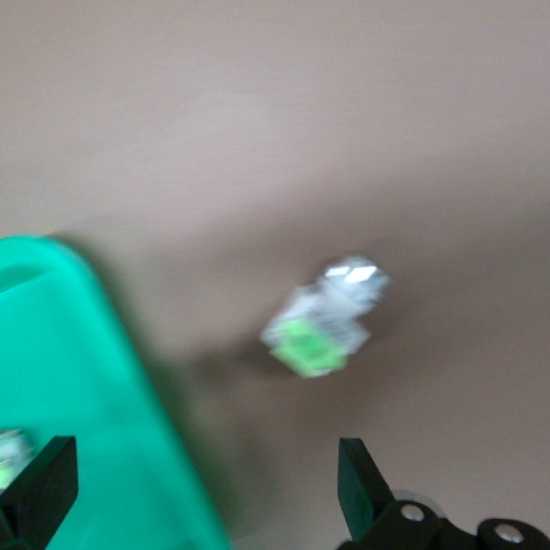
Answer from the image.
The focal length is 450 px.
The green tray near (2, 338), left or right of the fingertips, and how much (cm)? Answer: Left 12.9 cm.
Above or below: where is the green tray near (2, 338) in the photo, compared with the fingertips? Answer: Above.
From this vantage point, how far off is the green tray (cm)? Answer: 26.2 cm.
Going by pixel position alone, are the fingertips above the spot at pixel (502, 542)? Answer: Yes.
